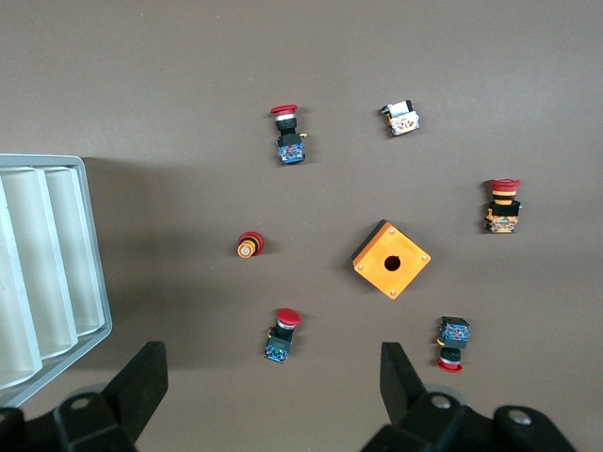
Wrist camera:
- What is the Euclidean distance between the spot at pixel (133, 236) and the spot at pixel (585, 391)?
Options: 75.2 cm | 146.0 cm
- 75.2 cm
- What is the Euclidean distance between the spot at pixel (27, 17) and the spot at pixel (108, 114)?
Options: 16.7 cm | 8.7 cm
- 16.7 cm
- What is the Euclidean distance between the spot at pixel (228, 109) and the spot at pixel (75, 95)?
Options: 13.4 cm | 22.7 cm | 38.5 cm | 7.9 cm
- 22.7 cm
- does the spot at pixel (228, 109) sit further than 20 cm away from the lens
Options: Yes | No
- Yes
